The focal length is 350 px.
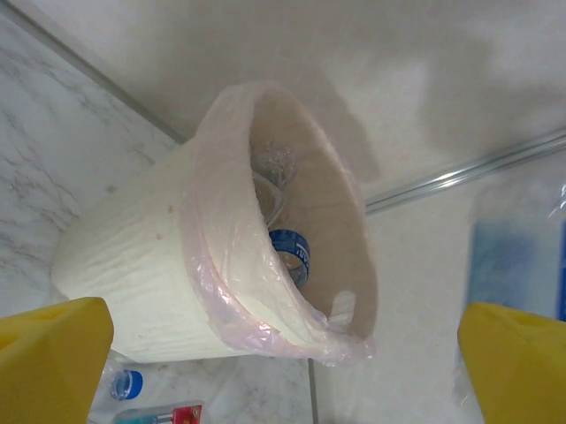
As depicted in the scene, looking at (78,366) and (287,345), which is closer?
(78,366)

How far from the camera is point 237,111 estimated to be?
26.3cm

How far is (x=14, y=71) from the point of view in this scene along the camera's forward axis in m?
0.428

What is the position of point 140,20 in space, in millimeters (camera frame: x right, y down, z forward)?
(-203, -273, 492)

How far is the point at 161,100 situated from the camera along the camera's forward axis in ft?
2.026

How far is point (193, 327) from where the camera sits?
0.966ft

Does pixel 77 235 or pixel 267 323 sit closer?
pixel 267 323

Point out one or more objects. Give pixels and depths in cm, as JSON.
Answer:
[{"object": "bin", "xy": [133, 256], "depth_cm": 30.1}]

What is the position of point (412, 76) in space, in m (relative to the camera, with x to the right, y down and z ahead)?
(0.225, -0.231, 0.592)

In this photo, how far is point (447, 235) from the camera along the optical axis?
0.800m

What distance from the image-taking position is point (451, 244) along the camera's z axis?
2.576ft

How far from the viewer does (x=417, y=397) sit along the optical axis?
696 mm

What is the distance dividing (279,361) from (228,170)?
1.872ft

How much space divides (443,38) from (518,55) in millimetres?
141

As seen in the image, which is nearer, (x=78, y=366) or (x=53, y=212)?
(x=78, y=366)

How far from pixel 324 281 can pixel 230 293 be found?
0.707ft

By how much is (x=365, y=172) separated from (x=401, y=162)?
83 millimetres

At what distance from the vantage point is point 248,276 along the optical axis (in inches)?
9.33
